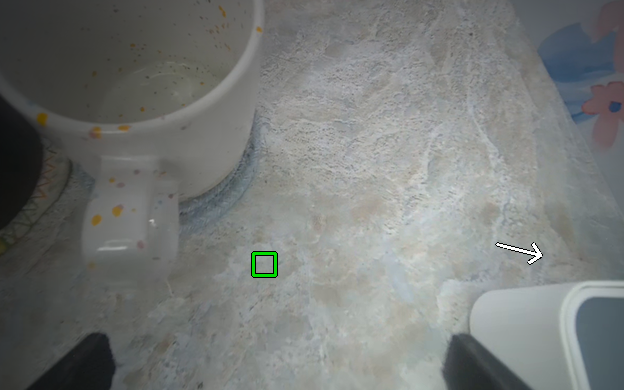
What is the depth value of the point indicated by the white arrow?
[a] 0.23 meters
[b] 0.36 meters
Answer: [a]
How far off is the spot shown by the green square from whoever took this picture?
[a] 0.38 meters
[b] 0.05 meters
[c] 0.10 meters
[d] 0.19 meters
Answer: [d]
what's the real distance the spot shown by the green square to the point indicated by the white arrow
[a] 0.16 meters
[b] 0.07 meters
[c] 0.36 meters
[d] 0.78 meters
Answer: [a]
